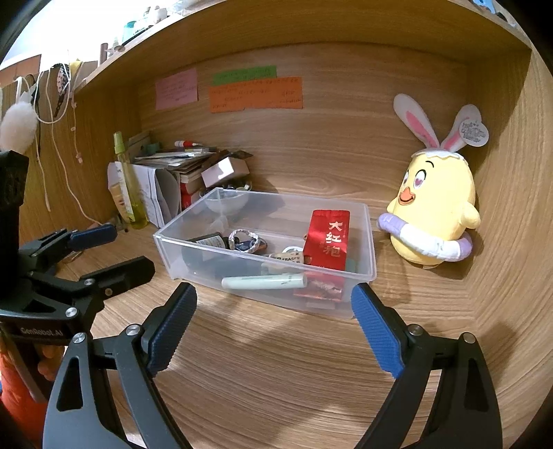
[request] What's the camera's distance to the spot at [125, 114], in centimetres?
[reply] 42.1 cm or so.
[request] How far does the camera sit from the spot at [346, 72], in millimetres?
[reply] Its depth is about 281 mm.
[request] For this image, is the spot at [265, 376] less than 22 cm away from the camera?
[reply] yes
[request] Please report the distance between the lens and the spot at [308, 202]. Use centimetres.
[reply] About 32.5 cm.
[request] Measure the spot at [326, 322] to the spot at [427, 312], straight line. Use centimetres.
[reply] Best guess: 13.8 cm.
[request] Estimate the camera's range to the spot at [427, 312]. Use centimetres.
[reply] Depth: 20.3 cm.
